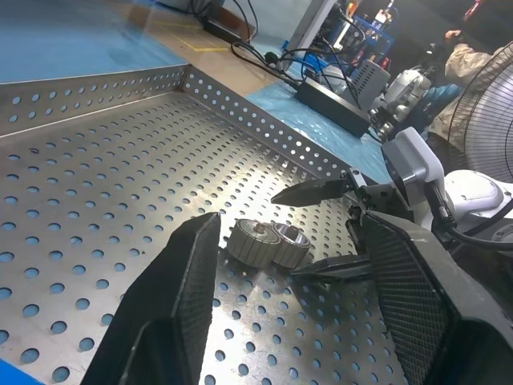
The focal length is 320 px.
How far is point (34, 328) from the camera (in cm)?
13.7
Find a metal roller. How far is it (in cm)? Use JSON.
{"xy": [253, 242], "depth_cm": 22.3}
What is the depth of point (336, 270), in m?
0.238
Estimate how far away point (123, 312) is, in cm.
6.4
